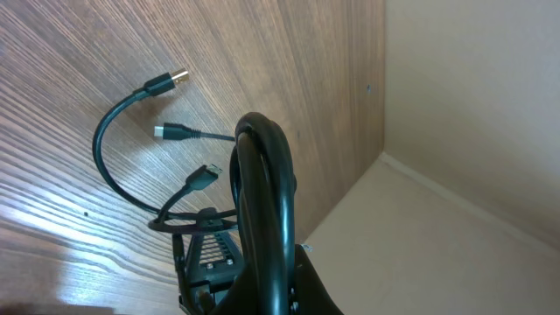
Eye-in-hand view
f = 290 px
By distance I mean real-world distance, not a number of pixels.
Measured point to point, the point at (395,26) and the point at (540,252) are 70.3 centimeters apart.
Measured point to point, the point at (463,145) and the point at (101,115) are 74.6 centimeters apart.
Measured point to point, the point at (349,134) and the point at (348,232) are 33.3 centimeters apart.
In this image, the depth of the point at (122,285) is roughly 44.1 centimeters.
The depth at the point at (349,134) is 72.2 centimeters.
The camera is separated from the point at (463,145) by 68.7 centimeters.
